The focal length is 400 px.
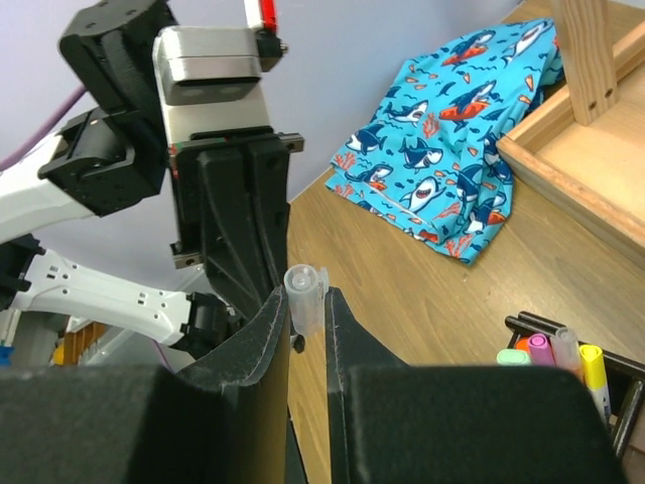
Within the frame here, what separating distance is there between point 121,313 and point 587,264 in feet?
1.791

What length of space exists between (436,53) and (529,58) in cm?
20.3

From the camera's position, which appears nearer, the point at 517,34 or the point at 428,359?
the point at 428,359

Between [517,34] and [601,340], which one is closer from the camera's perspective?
[601,340]

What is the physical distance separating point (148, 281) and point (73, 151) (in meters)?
0.630

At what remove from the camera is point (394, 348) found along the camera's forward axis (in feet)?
1.655

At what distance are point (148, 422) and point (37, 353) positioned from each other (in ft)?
9.836

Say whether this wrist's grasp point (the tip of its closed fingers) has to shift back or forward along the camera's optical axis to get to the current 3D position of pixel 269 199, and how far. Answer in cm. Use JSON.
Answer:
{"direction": "forward", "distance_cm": 7.8}

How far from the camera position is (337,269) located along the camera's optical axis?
2.060 feet

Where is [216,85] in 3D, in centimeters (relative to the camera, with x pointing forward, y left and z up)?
(18.3, 5.1, 7.4)

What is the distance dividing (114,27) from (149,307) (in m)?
0.379

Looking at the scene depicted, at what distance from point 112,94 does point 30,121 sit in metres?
0.466

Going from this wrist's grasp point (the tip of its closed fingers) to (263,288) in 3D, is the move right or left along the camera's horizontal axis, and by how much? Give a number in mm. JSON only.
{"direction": "left", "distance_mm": 29}

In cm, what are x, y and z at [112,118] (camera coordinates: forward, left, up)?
(26.8, 14.5, 8.6)

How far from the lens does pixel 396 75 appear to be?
0.729 meters

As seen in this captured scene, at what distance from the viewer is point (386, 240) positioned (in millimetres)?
596

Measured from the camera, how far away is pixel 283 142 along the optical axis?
0.233 metres

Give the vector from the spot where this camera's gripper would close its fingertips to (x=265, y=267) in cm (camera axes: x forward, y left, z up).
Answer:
(8.1, 2.9, 0.6)

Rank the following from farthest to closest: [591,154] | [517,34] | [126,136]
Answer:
1. [517,34]
2. [591,154]
3. [126,136]

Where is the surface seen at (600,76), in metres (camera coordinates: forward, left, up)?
(0.441, -0.310, 0.190)

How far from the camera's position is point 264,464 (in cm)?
7.7

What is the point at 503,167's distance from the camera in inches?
19.75

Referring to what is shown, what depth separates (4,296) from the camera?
1.392 ft

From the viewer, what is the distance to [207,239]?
0.244 m

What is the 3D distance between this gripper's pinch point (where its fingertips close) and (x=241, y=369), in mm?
74

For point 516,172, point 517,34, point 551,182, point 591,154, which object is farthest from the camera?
point 517,34

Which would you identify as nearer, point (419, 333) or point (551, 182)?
point (551, 182)
